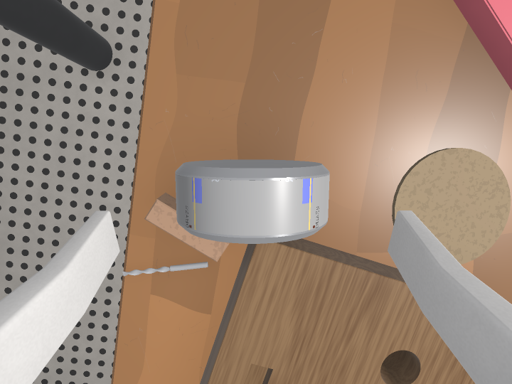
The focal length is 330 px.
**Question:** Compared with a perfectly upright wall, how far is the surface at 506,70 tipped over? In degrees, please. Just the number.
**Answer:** 0

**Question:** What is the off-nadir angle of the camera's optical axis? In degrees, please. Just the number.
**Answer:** 9

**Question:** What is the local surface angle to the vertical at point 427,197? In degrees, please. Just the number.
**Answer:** 90

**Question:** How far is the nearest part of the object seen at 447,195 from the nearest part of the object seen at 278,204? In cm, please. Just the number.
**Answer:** 6.9

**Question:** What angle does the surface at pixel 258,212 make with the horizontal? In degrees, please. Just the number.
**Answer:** 2

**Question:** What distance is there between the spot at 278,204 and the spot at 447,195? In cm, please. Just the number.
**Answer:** 15.6

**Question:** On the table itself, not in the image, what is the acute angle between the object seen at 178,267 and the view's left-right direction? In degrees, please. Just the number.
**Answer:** 5

